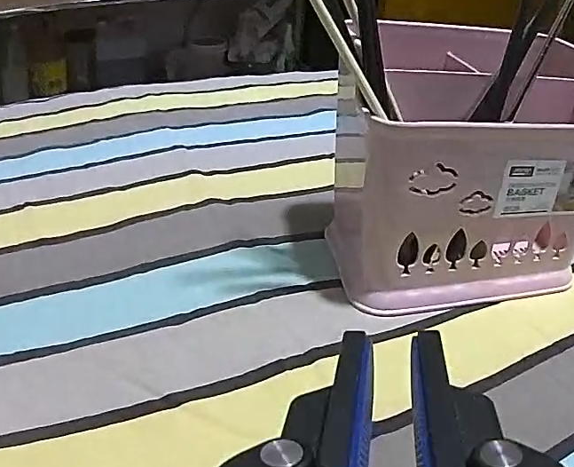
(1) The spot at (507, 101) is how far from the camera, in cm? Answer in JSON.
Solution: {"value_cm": 28.4}
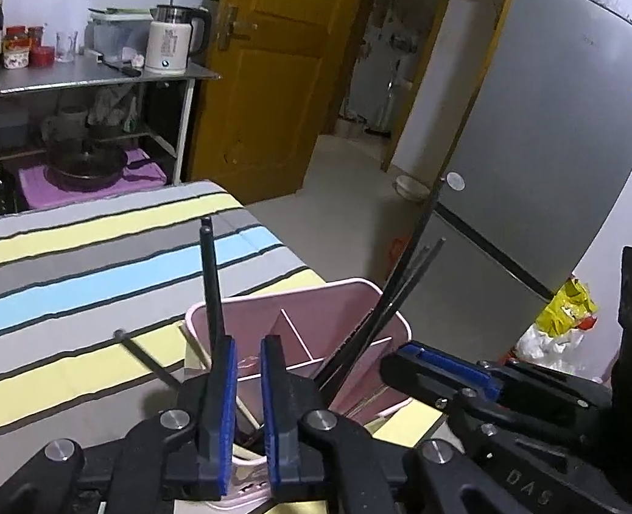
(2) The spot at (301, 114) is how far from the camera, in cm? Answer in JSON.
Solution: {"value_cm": 184.9}
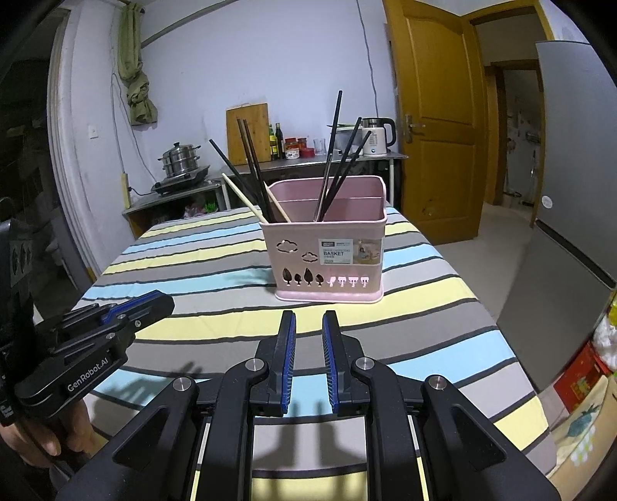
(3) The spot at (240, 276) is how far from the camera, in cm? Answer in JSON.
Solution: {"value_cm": 37.7}
